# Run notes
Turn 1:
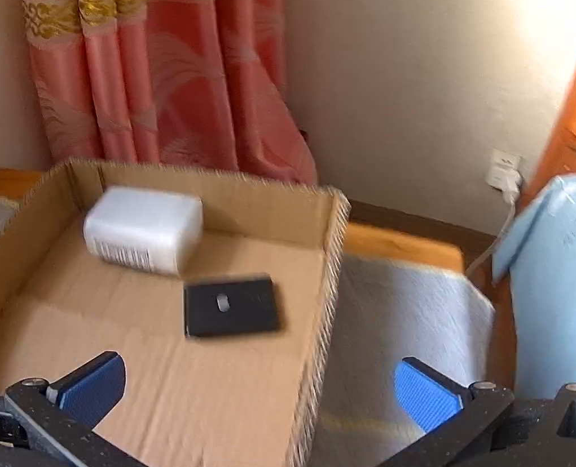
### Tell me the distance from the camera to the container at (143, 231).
0.308 metres, roughly.

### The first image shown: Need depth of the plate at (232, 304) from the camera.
Somewhere near 0.298 metres.

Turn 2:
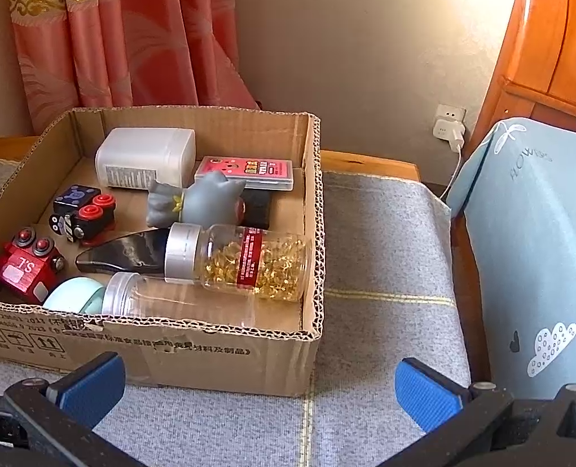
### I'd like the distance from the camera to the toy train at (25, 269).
I'd estimate 0.261 metres.

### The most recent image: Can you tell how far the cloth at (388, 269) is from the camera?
The depth is 0.352 metres.

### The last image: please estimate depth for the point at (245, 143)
0.407 metres, roughly.

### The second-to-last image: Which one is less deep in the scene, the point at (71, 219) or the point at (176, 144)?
It looks like the point at (71, 219) is nearer.

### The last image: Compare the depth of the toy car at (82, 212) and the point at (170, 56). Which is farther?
The point at (170, 56) is farther.

